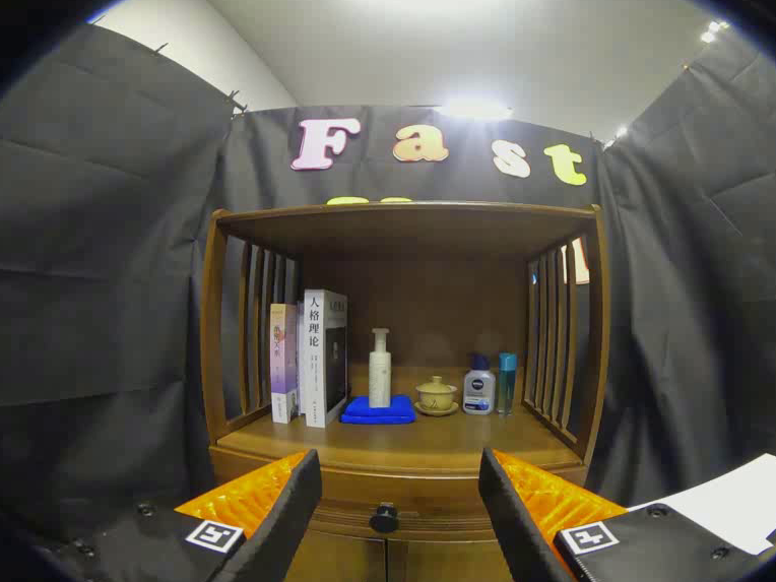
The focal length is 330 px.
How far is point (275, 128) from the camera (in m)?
1.058
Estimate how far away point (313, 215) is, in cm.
41.9
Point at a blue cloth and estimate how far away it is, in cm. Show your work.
Position in the image: (358, 414)
Edges: (344, 409), (413, 409)
Span in the image = 413 − 344 = 69 px
Physical span ≈ 12.4 cm
Distance from the camera = focal length × physical span / span in the image = 330 × 12.4 / 69 = 59.3 cm
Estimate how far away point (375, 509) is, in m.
0.373
